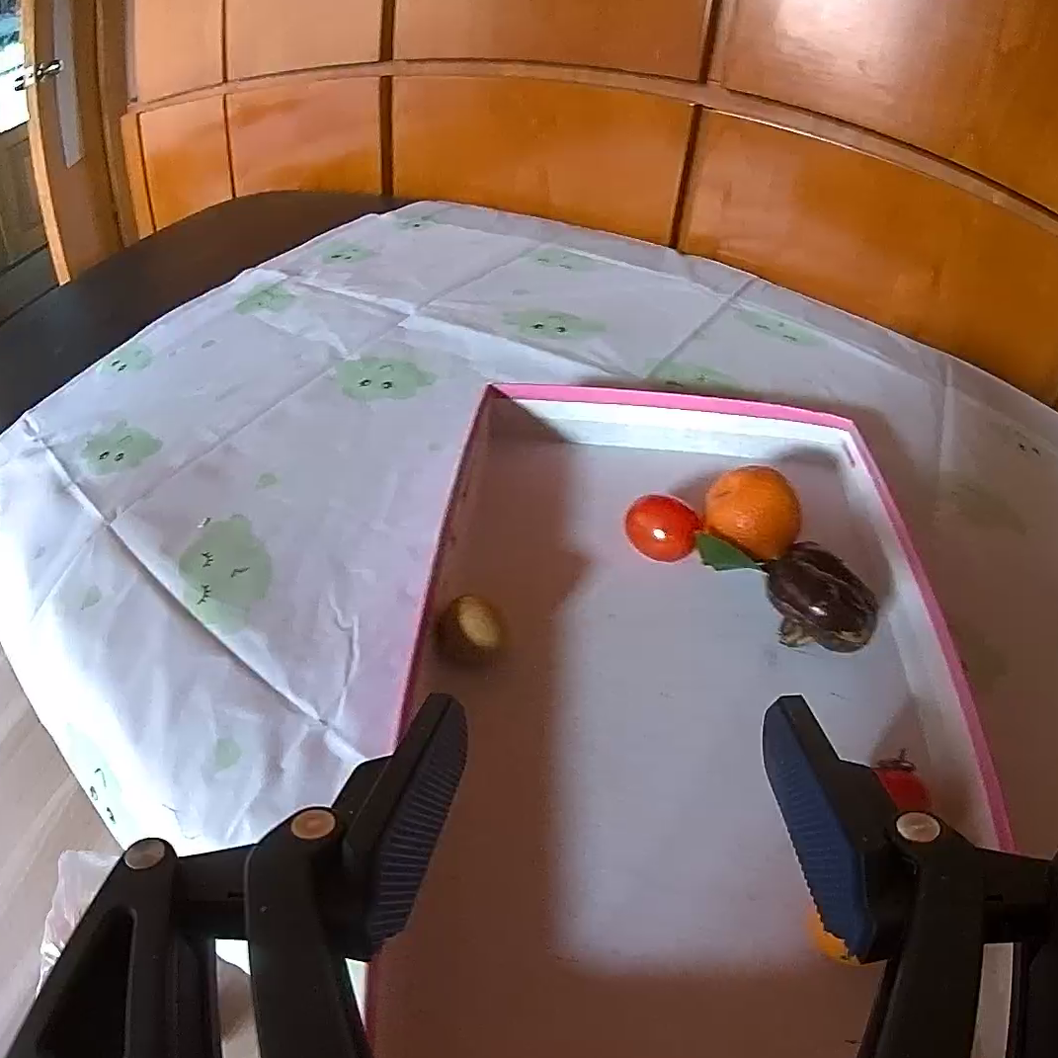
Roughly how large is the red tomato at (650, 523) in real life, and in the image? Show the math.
Actual size ≈ 2.8 cm
Edges: (626, 515), (695, 538)
Size in the image = √((695 - 626)² + (538 - 515)²) = 73 px
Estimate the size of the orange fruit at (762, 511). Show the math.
Actual size ≈ 4.0 cm
Edges: (713, 484), (799, 533)
Size in the image = √((799 - 713)² + (533 - 484)²) = 99 px
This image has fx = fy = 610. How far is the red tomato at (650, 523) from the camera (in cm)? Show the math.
Depth = focal length × actual size / size in the image = 610 × 2.8 / 73 = 23.4 cm
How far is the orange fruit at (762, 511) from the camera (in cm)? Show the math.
Depth = focal length × actual size / size in the image = 610 × 4.0 / 99 = 24.6 cm
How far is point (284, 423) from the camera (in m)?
0.292
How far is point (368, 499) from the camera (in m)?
0.260
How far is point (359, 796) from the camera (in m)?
0.081
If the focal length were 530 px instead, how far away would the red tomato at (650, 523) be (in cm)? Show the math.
Depth = focal length × actual size / size in the image = 530 × 2.8 / 73 = 20.3 cm
